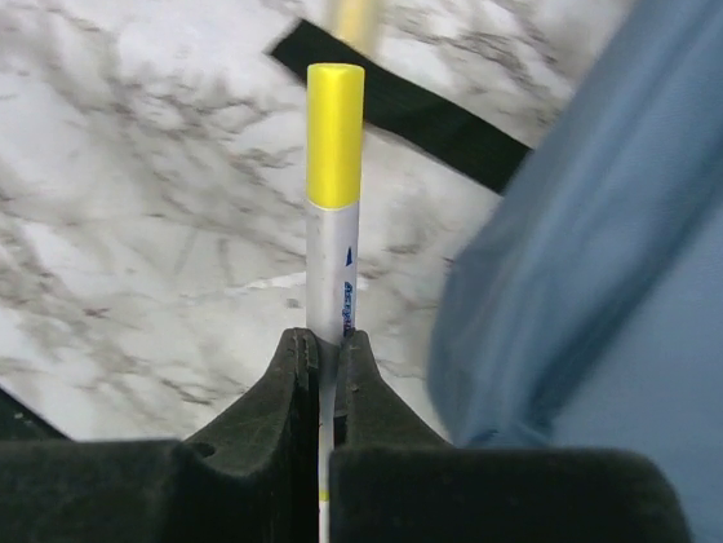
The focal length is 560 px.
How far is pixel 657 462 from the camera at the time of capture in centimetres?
19.2

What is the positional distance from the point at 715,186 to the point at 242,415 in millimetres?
172

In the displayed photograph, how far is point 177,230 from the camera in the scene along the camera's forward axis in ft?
0.99

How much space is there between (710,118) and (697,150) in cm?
1.1

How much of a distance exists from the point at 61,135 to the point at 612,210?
28.2cm

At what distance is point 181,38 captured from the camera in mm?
289

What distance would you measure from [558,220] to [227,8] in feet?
0.66

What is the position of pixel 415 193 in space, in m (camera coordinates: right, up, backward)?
(0.027, 0.039, -0.281)

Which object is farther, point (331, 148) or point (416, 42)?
point (416, 42)

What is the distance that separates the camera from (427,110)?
25.1cm

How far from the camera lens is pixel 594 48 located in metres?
0.26

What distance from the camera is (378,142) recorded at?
0.28 meters

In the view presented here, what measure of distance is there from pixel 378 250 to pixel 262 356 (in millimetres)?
86

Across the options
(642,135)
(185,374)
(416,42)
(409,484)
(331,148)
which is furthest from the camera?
(185,374)

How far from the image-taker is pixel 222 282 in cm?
30.2

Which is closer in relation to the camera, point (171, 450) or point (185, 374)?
point (171, 450)

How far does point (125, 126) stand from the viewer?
299 millimetres

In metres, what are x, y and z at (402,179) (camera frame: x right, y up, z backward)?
(0.020, 0.046, -0.281)

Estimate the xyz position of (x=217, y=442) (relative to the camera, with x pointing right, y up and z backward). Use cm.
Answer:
(-1.9, -2.3, -7.5)

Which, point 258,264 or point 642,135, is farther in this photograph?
point 258,264

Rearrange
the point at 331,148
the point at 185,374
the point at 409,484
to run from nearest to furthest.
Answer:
the point at 409,484 → the point at 331,148 → the point at 185,374

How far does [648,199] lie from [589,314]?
43 mm

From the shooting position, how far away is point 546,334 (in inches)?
7.76
